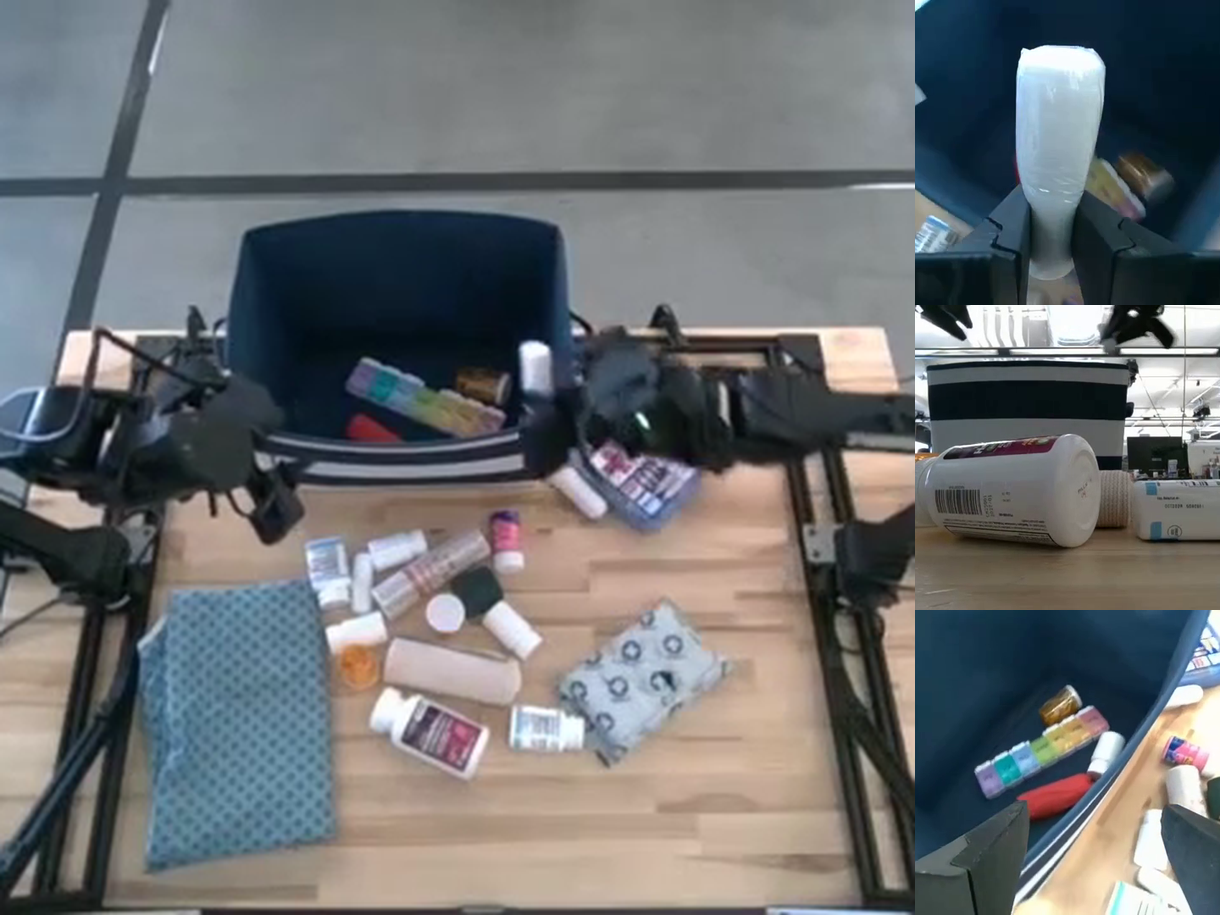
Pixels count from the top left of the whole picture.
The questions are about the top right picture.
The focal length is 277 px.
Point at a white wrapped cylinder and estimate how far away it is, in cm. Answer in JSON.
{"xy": [1059, 127], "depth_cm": 7.6}
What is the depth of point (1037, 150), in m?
0.080
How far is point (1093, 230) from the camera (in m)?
0.074
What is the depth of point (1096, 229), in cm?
7.3
